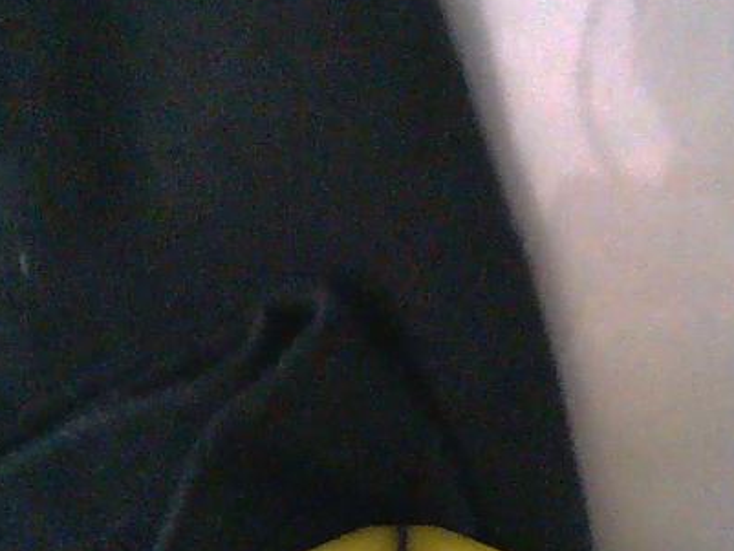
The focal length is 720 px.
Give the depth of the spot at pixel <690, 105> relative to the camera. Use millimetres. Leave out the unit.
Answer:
69
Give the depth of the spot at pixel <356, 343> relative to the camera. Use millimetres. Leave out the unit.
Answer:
89
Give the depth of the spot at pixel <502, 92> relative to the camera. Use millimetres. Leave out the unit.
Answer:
77
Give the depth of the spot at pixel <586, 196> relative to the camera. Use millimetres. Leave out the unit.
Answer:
76
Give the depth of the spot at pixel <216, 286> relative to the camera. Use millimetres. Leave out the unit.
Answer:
99
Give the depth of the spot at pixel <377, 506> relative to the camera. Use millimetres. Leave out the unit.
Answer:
86
